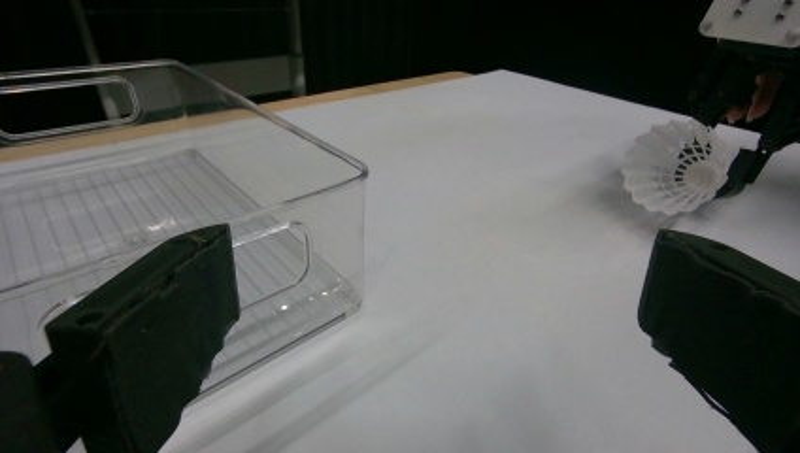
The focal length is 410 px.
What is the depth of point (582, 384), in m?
0.18
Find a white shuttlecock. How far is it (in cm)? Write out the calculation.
Location: (676, 165)
Edge pixels: (633, 195), (719, 138)
Size in the image = √((719 - 633)² + (195 - 138)²) = 103 px
Real size ≈ 7.6 cm
Distance from the camera = focal length · real size / size in the image = 410 · 7.6 / 103 = 30.3 cm
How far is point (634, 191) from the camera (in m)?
0.30
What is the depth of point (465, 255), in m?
0.26
